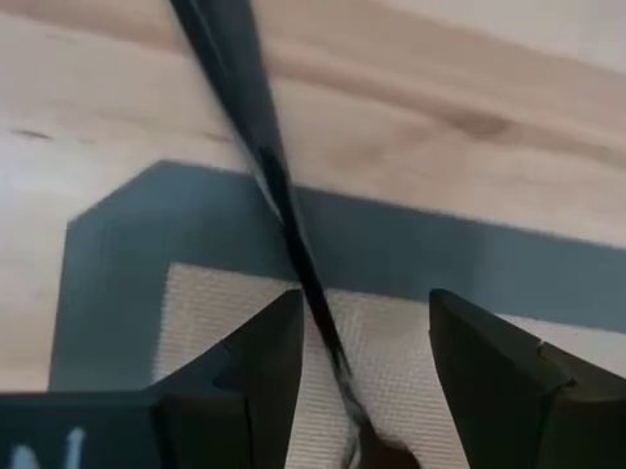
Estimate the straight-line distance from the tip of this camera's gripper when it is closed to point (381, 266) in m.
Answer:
0.014

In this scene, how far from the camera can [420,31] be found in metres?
0.106

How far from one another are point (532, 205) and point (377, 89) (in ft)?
0.178

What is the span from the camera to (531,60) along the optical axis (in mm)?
109

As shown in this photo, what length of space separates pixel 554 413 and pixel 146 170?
0.099 meters

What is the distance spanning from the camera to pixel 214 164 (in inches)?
4.25

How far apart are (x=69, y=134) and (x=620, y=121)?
145 mm

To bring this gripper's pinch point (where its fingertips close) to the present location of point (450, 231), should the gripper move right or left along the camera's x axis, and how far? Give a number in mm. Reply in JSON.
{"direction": "right", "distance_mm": 23}

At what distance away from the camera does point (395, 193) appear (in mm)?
112

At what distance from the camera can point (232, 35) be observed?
0.104 metres

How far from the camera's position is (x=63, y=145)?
10.5 cm

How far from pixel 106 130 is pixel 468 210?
0.314 feet

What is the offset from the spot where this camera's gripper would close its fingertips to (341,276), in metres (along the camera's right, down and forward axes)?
(-0.007, -0.008, 0.006)

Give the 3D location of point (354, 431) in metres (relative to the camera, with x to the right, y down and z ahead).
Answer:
(0.012, 0.058, 0.122)

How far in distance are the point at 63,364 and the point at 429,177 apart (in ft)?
0.358

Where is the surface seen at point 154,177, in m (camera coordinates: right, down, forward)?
(-0.040, -0.014, 0.107)

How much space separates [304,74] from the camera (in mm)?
106

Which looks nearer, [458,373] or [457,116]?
[458,373]

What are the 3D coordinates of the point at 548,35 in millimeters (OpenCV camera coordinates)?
(62, -53, 109)

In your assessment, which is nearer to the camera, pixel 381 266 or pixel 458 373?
pixel 458 373

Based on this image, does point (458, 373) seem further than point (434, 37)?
No

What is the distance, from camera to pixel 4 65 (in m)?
0.101

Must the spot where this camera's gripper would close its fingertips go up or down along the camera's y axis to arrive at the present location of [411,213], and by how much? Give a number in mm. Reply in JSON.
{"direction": "up", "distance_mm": 26}

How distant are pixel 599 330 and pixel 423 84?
0.298ft

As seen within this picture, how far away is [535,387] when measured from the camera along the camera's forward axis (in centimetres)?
6.0
